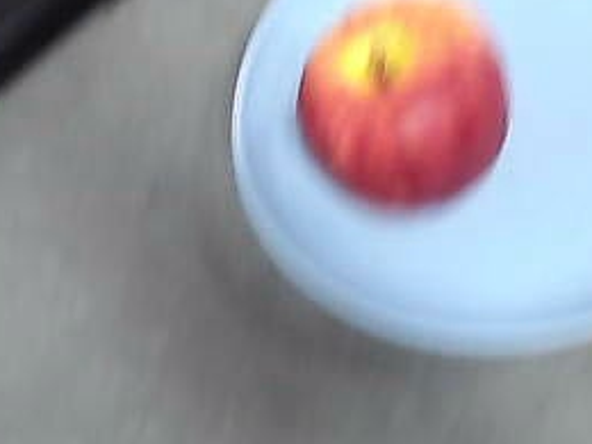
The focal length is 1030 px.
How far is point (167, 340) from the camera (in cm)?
40.7
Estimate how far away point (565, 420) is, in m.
0.360
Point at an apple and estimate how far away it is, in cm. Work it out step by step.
Position in the image: (401, 92)
Edge pixels: (370, 3), (436, 200)
Size in pixels = sqrt((436 - 370)**2 + (200 - 3)**2) = 208 px
Physical size ~ 8.3 cm
Distance from the camera = focal length * physical size / size in pixels = 1030 * 8.3 / 208 = 41.1 cm
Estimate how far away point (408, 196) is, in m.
0.391
